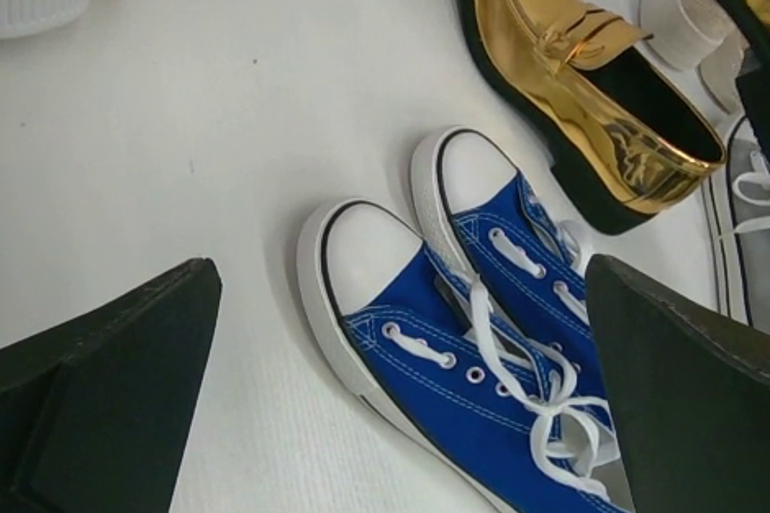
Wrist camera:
- If you crop this photo from the bottom edge upward, is the ribbed white sole at (338, 349) the last of the two to be cut away, compared with the loafer at (633, 148)?
- no
- To bring the ribbed white sole at (338, 349) horizontally closer to the loafer at (633, 148), is moving it leftward in the image the wrong way?
- yes
- Would denying that the loafer at (633, 148) is to the left of the ribbed white sole at (338, 349) be a mistake?
- no
